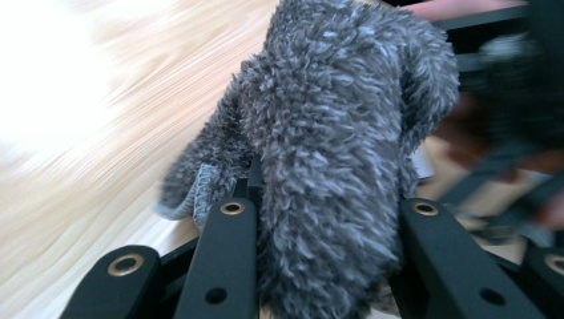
- the grey sock near (339, 133) distance from lens: 7.3 centimetres
- the spot at (494, 59) observed depth: 12.3 centimetres
- measured depth of the spot at (393, 36): 8.2 centimetres
- range to the spot at (280, 99): 8.2 centimetres
- the spot at (305, 106) depth: 7.7 centimetres
- distance from the spot at (494, 59) to the grey sock near (339, 133): 9.9 centimetres
